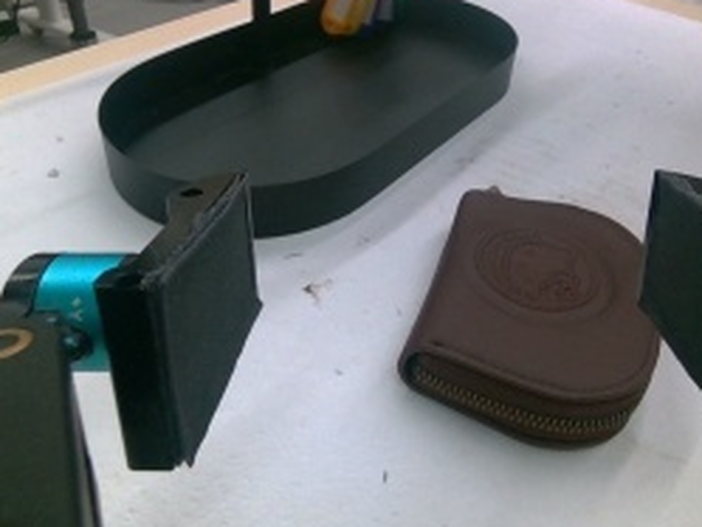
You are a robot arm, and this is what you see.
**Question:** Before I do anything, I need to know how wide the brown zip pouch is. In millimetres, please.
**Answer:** Close to 83 millimeters.

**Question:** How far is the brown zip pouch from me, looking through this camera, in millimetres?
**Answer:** I'd say 212 millimeters.

